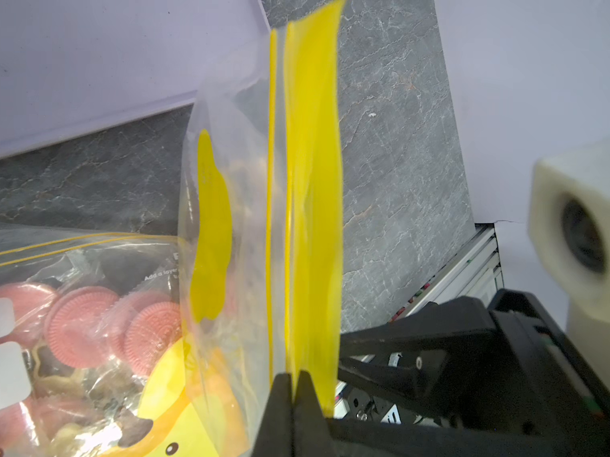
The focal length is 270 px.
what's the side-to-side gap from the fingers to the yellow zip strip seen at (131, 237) Left 11.2 centimeters
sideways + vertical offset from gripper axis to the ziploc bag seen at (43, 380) Left 13.3 centimeters; down 4.5 centimeters
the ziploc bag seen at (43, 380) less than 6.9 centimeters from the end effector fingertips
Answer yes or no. No
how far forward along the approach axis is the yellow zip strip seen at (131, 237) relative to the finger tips ~11.2 centimeters
